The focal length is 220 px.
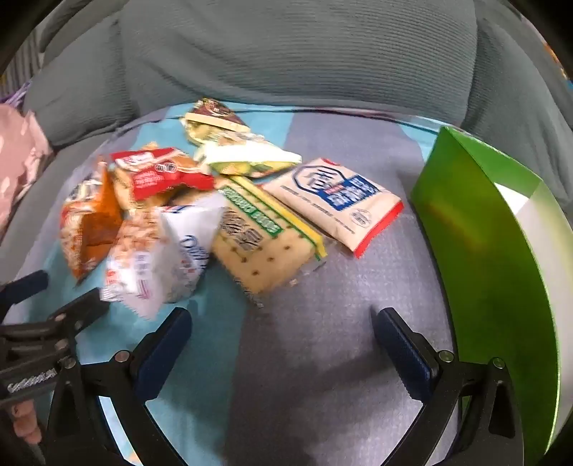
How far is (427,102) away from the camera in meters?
0.25

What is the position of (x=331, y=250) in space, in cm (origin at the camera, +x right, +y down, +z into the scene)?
(2.8, 0.3, 13.0)

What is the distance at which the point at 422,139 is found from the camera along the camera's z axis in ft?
0.76

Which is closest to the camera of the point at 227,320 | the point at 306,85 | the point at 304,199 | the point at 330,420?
the point at 330,420

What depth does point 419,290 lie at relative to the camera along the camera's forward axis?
112 millimetres

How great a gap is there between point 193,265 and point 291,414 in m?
0.09

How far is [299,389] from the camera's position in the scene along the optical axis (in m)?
0.09

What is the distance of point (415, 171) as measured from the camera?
18.2 cm

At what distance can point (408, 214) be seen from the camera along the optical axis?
147mm

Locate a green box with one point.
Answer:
(501,251)

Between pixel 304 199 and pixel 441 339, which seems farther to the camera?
pixel 304 199

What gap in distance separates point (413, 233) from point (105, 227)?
21.8 cm

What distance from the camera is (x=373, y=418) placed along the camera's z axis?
7.4cm

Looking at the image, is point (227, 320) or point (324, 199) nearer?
point (227, 320)

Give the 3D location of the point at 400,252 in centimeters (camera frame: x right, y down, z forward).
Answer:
(7.5, 0.5, 12.8)

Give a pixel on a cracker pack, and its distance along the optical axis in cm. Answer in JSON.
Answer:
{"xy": [265, 240], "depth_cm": 11.6}

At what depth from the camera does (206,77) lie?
0.25 m

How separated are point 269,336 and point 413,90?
375 mm

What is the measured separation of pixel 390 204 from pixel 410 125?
0.763ft
